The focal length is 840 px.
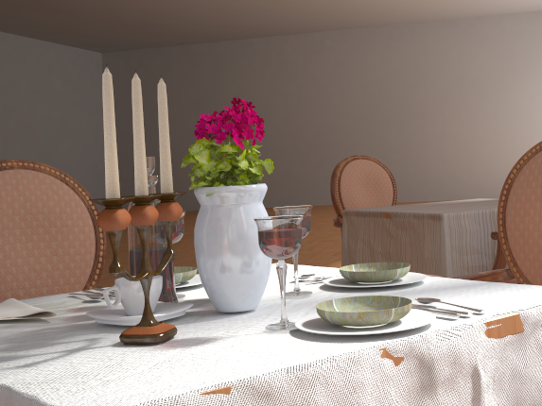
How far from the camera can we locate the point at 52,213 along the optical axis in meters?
2.00

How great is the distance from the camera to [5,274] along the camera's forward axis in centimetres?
192

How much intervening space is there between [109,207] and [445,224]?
90.2 inches

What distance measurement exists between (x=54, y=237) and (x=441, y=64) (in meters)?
17.0

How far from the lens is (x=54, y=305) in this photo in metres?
1.38

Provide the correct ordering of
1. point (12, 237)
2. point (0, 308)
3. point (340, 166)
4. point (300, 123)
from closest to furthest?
1. point (0, 308)
2. point (12, 237)
3. point (340, 166)
4. point (300, 123)

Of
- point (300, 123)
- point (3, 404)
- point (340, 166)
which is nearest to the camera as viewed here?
point (3, 404)

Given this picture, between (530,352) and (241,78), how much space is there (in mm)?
19051

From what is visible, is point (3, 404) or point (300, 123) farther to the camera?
point (300, 123)

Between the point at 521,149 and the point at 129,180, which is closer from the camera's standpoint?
the point at 521,149

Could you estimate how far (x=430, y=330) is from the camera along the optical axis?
3.19ft

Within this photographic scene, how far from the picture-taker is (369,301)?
1.08m

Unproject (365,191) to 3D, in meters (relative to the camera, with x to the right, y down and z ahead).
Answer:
(0.50, -0.06, 4.39)

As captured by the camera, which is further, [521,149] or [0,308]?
[521,149]

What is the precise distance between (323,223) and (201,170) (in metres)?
12.0

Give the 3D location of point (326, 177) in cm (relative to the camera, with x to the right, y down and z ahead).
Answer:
(128, -58, 1923)

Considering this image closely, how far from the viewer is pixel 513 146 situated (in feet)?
58.1

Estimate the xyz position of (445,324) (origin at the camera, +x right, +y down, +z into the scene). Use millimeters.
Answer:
(210, 146, 1003)

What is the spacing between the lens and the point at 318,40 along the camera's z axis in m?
19.1

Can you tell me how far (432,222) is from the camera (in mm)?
3165

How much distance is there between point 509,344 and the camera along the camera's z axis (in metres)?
1.05

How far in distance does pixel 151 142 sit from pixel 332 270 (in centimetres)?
1945

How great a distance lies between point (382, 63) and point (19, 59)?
25.6 ft
